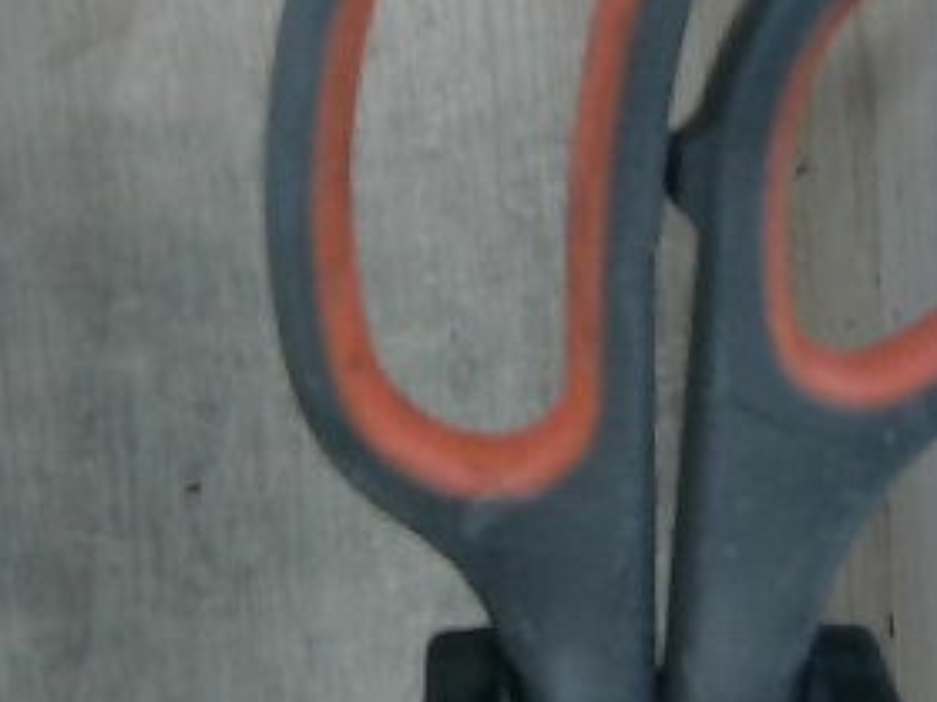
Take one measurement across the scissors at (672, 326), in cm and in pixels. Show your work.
Real size: about 6.7 cm
Edge pixels: (273, 95), (906, 462)
Size in the image = sqrt((906 - 273)^2 + (462 - 95)^2) = 732 px
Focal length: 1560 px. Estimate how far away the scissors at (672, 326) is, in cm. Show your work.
Distance = focal length * real size / size in the image = 1560 * 6.7 / 732 = 14.3 cm
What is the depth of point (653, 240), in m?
0.138
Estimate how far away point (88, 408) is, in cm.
21.3
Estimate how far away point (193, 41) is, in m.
0.210
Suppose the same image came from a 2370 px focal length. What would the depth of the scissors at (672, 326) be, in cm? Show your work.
Distance = focal length * real size / size in the image = 2370 * 6.7 / 732 = 21.7 cm
